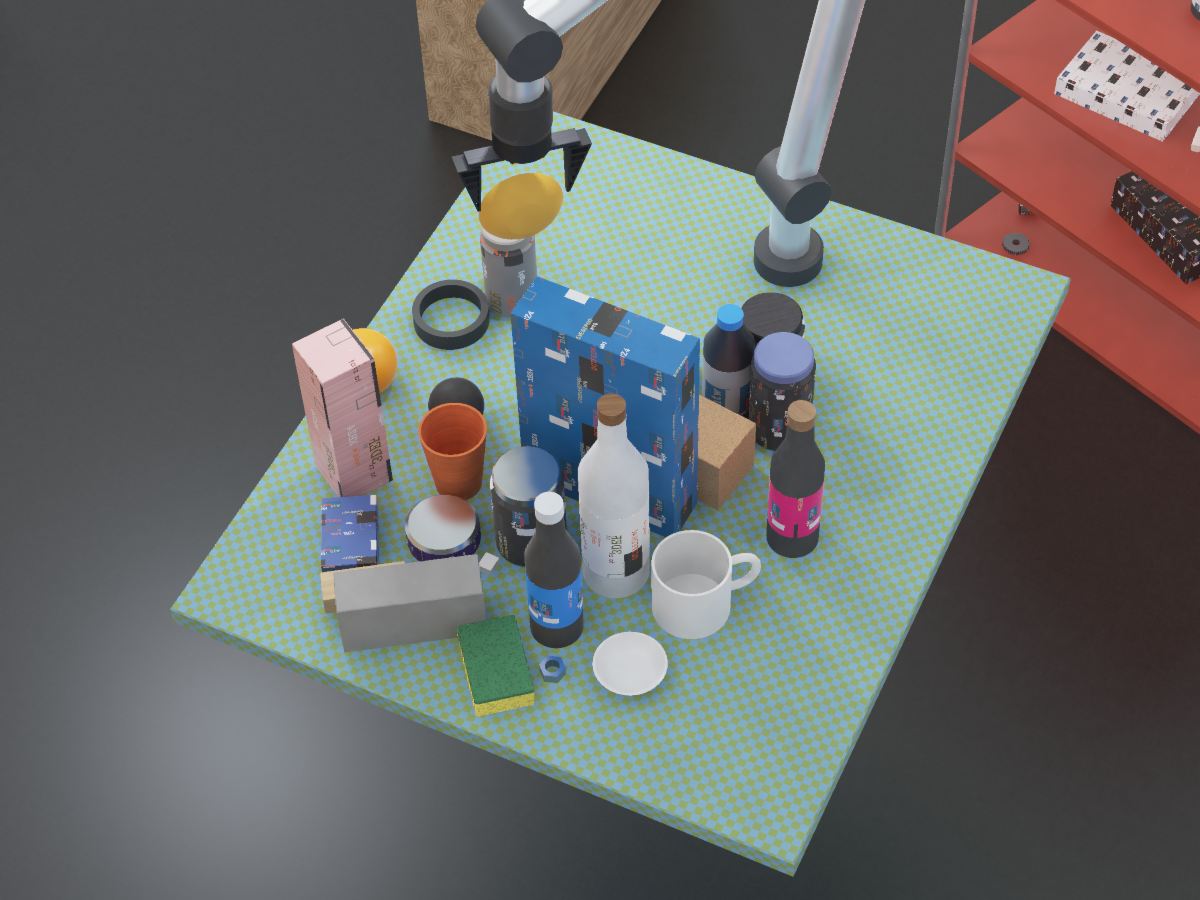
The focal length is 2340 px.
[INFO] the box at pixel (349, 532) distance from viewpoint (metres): 2.66
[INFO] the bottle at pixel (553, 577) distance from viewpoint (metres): 2.48
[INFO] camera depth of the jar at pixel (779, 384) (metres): 2.66
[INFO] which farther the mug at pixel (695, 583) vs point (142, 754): point (142, 754)
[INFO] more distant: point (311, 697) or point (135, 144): point (135, 144)
